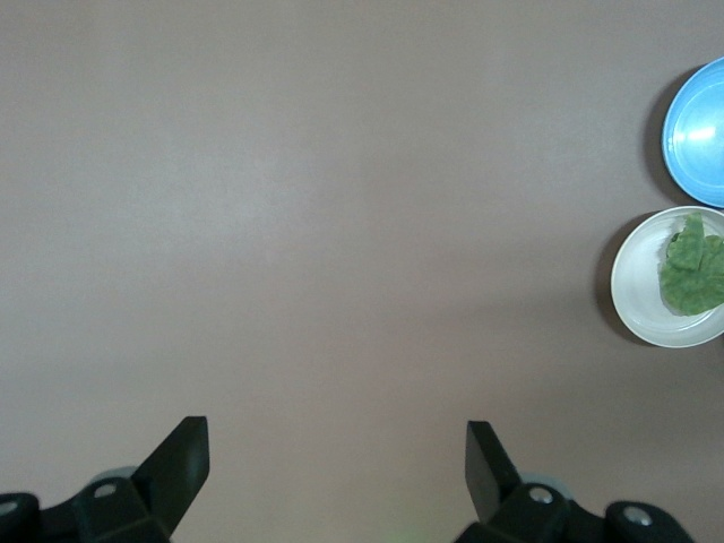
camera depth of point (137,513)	9.9cm
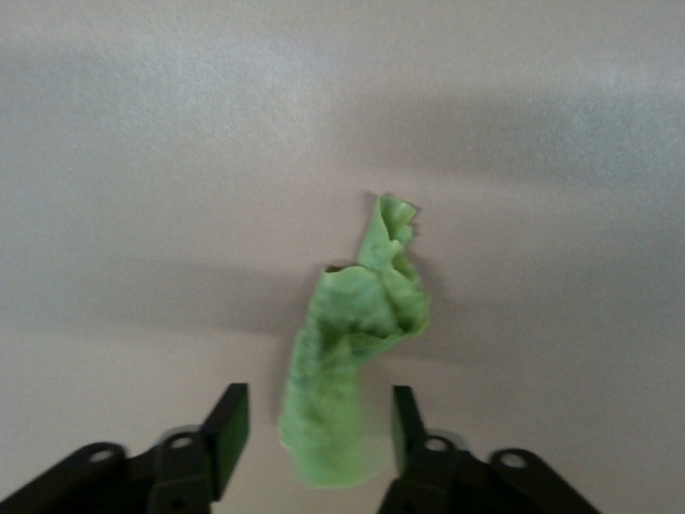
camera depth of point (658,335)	20.5cm
